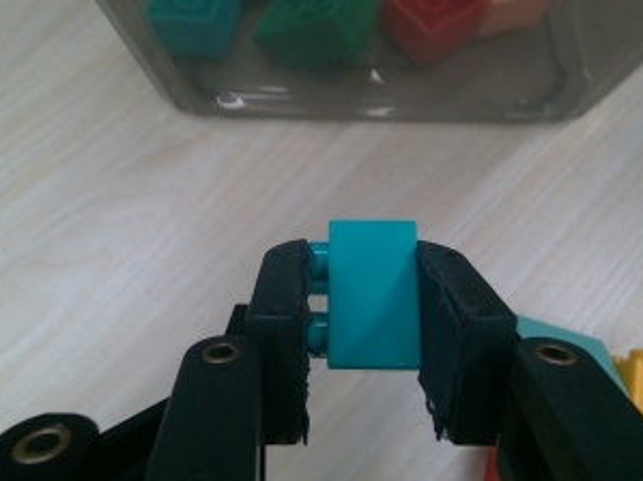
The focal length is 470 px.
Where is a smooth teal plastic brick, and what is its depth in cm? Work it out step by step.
Position in the image: (194, 24)
Edge pixels: (155, 28), (235, 28)
Apparent size = 235 - 155 = 80 px
Physical size ≈ 2.7 cm
Distance from the camera = focal length × physical size / apparent size = 470 × 2.7 / 80 = 15.9 cm
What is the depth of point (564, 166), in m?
0.197
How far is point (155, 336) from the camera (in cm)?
17.7
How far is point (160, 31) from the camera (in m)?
0.156
